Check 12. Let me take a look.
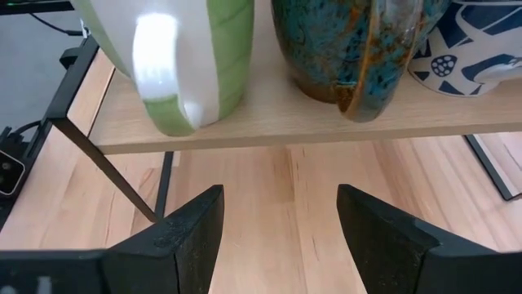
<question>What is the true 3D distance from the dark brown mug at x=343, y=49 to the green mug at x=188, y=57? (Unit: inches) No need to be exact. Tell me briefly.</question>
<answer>Around 3 inches.</answer>
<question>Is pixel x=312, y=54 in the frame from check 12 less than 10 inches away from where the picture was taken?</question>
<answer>yes</answer>
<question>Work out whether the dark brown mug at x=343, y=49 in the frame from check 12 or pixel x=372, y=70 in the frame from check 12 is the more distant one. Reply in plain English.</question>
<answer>the dark brown mug at x=343, y=49 in the frame from check 12</answer>
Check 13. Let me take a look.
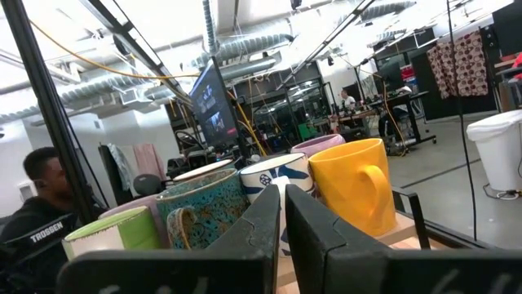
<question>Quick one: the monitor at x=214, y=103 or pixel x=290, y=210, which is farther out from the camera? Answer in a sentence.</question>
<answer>It's the monitor at x=214, y=103.</answer>
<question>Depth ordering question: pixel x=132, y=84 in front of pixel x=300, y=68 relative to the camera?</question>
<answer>yes</answer>
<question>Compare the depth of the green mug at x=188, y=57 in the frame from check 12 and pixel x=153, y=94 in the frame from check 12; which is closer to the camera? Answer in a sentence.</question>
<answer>It looks like pixel x=153, y=94 in the frame from check 12 is nearer.</answer>
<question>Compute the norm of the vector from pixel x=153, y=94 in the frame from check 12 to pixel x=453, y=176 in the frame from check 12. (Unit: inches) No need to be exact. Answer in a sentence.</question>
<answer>It's about 14 inches.</answer>
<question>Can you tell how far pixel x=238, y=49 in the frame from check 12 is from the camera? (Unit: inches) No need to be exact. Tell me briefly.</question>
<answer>About 6 inches.</answer>
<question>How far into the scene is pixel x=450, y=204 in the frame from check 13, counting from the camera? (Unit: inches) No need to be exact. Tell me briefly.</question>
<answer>Close to 97 inches.</answer>
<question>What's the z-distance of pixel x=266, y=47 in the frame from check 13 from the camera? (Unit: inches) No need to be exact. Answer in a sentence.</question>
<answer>It's 193 inches away.</answer>
